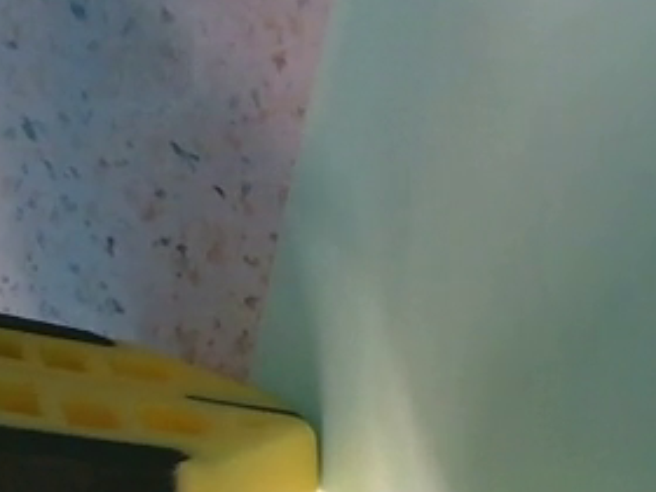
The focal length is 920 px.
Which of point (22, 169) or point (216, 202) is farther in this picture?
point (22, 169)

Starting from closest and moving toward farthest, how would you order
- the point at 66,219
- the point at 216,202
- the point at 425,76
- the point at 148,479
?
the point at 148,479 < the point at 425,76 < the point at 216,202 < the point at 66,219

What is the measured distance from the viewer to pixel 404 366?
13.8 centimetres

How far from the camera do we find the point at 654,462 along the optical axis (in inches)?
4.73

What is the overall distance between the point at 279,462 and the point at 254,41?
0.210 feet

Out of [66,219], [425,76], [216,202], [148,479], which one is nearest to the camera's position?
[148,479]

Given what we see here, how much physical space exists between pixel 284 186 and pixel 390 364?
0.105 feet

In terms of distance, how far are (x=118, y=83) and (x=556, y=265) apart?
0.269 feet

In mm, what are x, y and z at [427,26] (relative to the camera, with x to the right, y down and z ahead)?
(13, -29, 127)

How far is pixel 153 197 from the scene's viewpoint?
16.1cm

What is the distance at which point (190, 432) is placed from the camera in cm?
12.6

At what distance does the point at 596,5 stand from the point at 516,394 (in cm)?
5.1

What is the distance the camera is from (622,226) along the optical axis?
0.12 metres

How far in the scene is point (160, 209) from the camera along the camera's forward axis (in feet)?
0.53

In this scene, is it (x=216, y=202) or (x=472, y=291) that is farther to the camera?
(x=216, y=202)

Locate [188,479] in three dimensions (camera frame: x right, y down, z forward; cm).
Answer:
(-1.7, 2.9, 11.1)

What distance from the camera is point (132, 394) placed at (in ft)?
0.42

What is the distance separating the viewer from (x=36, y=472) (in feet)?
0.33

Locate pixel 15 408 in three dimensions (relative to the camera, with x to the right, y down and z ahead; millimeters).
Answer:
(-41, 21, 116)

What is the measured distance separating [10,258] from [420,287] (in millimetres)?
95

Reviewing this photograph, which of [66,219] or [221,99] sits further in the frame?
[66,219]

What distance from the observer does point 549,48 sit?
11.9 cm
